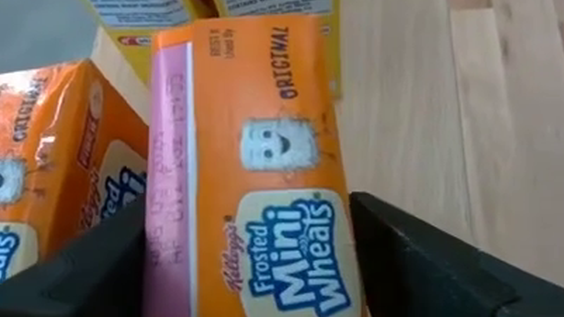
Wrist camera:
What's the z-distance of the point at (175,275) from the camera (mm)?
Roughly 72 millimeters.

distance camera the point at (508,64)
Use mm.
Roughly 385 millimeters.

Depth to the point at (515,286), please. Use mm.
Roughly 69 millimeters.

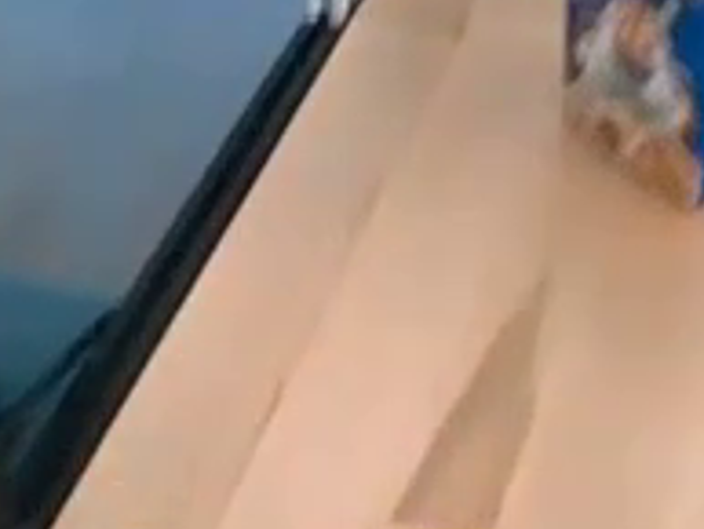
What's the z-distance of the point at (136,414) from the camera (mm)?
Roughly 402 millimeters.

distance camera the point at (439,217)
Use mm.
Roughly 453 millimeters.

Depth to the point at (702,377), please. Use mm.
Roughly 385 millimeters.

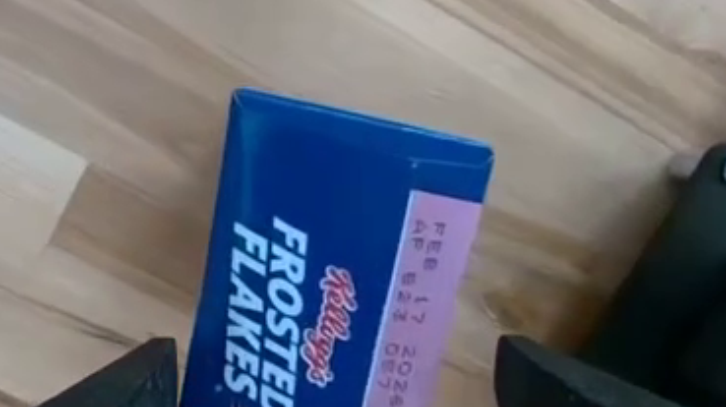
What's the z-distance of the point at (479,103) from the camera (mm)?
Roughly 232 millimeters.

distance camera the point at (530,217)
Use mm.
Roughly 241 millimeters.

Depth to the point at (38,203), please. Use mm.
Roughly 207 millimeters.

